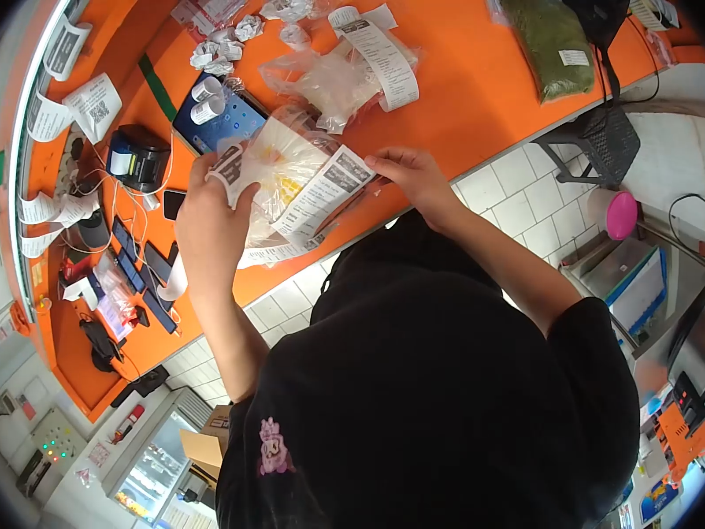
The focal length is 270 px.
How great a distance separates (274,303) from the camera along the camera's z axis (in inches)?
62.05

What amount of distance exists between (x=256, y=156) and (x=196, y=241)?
0.420 feet

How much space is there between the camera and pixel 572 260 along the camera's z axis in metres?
1.12

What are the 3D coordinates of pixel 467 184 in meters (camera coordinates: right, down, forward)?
(0.530, -0.370, 1.134)

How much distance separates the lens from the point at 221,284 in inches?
9.41

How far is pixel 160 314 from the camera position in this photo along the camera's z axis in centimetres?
70.5

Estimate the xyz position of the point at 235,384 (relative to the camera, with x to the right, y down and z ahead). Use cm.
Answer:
(-15.1, 15.5, 30.1)

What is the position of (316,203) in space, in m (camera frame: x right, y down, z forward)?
(-0.044, -0.076, 0.331)

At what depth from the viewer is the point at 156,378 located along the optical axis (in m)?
2.15

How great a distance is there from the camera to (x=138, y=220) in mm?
578

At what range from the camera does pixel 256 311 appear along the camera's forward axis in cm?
158.4

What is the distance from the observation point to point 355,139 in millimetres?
388

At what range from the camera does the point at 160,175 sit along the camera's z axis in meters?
0.52
